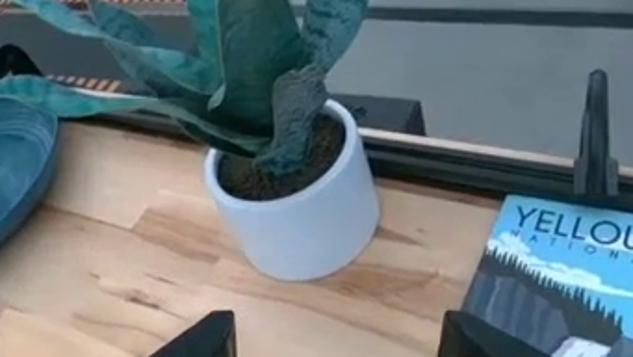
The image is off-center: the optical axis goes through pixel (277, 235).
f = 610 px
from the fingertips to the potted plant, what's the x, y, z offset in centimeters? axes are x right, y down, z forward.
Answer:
(-2.9, -8.6, 16.7)
